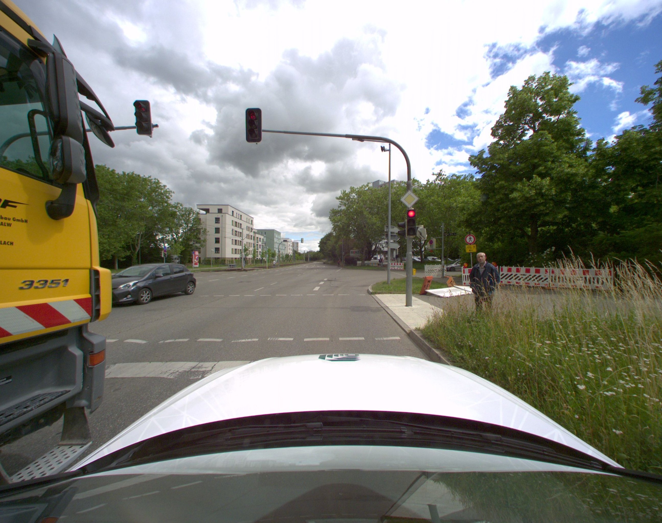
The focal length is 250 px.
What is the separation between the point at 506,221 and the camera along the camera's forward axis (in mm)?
14178

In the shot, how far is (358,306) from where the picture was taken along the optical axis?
26.8ft

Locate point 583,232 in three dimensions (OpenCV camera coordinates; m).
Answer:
(14.44, -1.62, 14.44)

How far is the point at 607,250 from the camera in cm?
1170

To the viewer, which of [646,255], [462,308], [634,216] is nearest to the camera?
[462,308]

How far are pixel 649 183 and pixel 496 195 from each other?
5822 mm

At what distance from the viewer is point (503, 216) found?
1678 cm

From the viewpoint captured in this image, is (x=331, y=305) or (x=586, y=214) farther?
(x=586, y=214)

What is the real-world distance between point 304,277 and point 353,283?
7.38m

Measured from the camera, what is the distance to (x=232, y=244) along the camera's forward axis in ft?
251

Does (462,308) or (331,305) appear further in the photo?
(331,305)

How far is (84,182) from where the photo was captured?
1.47 m

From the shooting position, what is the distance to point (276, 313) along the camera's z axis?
7.39 metres

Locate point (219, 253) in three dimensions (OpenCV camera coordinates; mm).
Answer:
(-33601, -1763, 71456)

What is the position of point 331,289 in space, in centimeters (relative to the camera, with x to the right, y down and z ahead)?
(-22, 150, 1258)

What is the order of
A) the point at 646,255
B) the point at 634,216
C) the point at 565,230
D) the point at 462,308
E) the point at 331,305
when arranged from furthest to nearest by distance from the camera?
1. the point at 565,230
2. the point at 634,216
3. the point at 646,255
4. the point at 331,305
5. the point at 462,308

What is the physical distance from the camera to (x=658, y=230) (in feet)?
32.8

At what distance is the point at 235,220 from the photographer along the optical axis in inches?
3115

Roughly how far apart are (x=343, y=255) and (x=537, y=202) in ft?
132

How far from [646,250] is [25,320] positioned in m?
17.2

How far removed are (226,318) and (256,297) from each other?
378cm

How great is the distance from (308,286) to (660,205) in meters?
17.2

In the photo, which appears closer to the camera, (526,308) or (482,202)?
(526,308)
